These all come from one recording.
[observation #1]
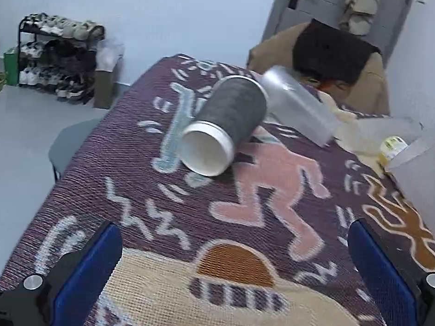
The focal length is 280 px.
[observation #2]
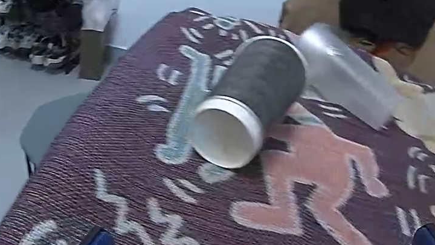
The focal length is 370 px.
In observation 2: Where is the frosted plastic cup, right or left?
right
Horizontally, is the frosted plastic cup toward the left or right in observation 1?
right
